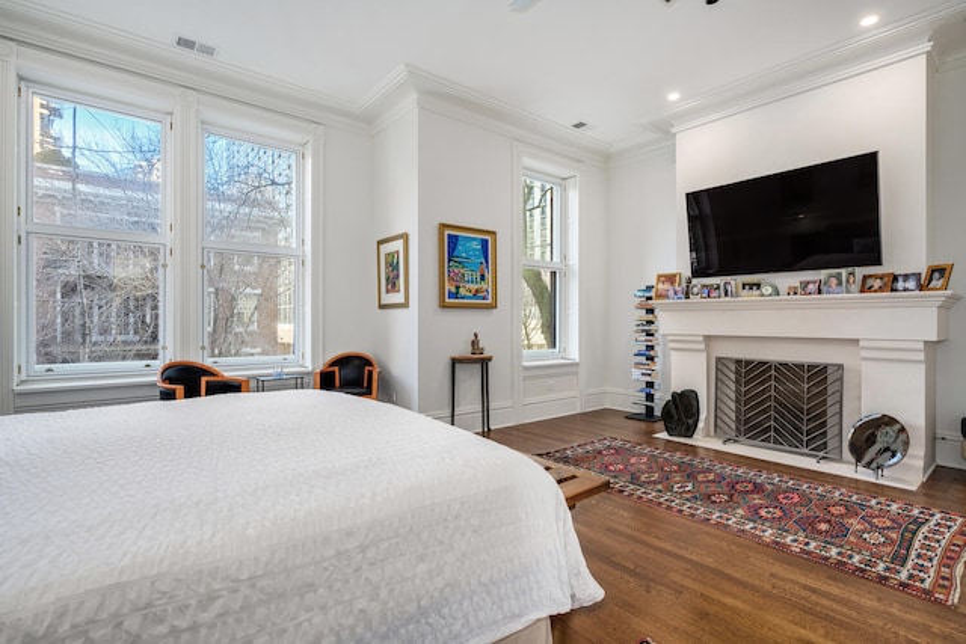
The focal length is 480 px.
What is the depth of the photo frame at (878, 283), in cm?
347.7
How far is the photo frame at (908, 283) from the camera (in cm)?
333.4
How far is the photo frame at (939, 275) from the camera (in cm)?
325.2
